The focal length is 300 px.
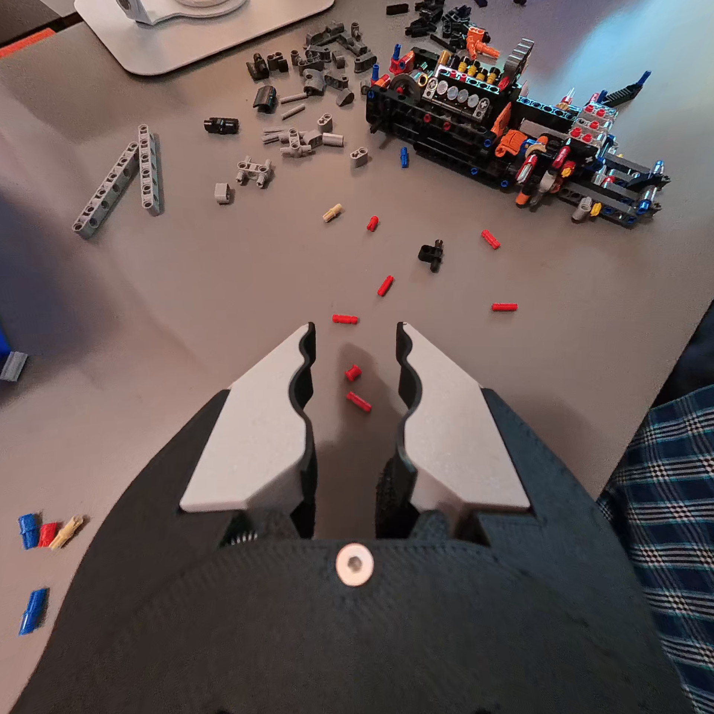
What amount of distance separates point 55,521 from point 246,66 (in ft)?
1.21

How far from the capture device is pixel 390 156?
0.24 meters

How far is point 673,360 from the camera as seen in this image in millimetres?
183

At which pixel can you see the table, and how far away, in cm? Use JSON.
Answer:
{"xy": [193, 293], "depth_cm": 19.5}

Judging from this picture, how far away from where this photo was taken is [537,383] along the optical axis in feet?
0.58

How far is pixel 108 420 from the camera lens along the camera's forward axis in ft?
0.55

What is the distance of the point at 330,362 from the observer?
0.18 meters

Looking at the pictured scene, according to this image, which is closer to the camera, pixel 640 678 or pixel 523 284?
pixel 640 678

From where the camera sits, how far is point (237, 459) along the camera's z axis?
0.07 meters

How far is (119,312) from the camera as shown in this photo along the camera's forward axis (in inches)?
7.47

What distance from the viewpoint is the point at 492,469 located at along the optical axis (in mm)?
69

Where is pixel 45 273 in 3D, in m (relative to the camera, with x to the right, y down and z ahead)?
(-0.206, -0.055, 0.198)

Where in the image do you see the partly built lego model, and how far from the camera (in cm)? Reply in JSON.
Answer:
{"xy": [502, 127], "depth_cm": 21.7}

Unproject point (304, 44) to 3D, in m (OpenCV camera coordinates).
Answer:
(-0.051, -0.299, 0.287)

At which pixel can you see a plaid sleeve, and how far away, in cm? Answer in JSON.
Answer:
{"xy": [672, 521], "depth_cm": 15.4}

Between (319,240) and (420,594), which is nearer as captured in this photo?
(420,594)

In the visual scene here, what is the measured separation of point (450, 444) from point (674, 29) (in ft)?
1.69

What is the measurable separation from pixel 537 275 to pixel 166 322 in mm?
245

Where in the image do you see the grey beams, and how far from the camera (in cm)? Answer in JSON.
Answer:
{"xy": [123, 177], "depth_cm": 22.1}

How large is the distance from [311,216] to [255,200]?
1.76 inches

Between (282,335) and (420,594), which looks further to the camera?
(282,335)
